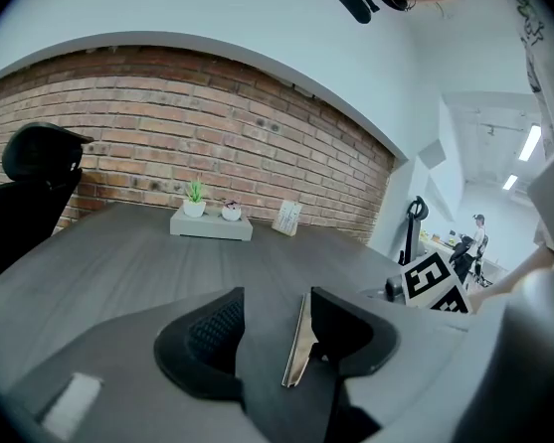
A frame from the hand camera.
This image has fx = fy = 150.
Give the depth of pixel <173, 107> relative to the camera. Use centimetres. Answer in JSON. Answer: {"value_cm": 43.4}
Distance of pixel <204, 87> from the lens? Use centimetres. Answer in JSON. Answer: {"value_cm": 44.8}
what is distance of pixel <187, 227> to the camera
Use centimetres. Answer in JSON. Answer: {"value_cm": 39.0}
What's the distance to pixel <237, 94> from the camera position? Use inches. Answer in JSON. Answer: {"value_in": 19.9}
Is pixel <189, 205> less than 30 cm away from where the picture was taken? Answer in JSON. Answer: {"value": false}
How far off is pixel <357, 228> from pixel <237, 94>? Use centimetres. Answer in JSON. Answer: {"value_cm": 113.5}
